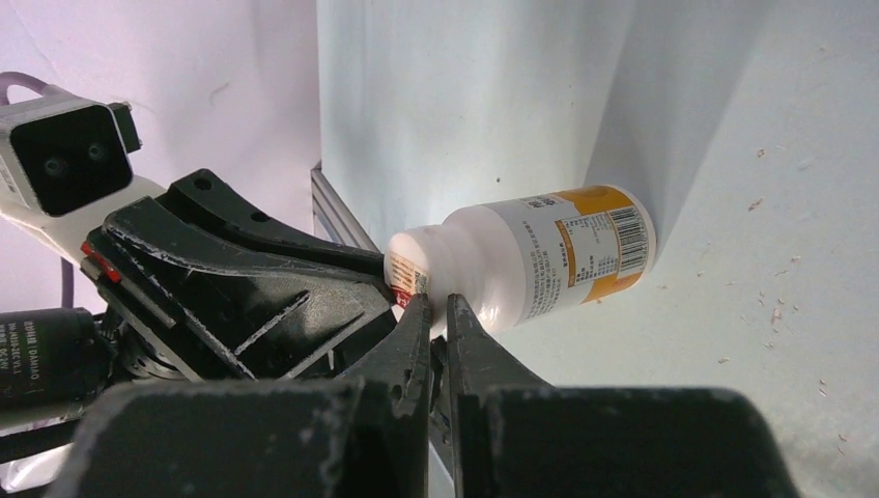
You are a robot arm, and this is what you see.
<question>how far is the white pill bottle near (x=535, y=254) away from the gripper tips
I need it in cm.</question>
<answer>3.7cm</answer>
